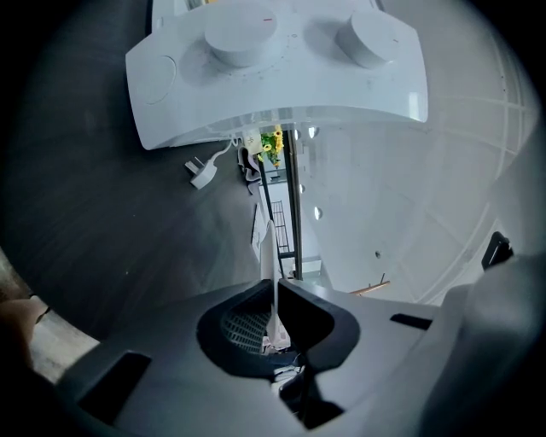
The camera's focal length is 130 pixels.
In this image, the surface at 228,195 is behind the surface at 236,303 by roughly 0.226 m.
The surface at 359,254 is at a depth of 3.876 m.
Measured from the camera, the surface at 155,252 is 0.092 m away.
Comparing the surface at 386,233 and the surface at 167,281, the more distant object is the surface at 386,233.
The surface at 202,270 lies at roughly 0.159 m from the camera.
